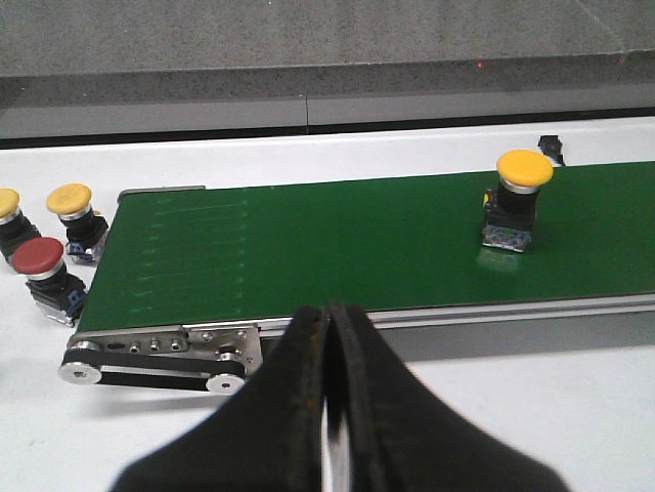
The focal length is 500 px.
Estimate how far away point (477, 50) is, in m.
0.595
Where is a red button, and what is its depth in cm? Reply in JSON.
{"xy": [39, 255], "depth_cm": 39.9}
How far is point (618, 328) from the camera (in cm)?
43.0
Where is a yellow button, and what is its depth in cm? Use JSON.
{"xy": [524, 168], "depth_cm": 36.9}
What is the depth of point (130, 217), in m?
0.437
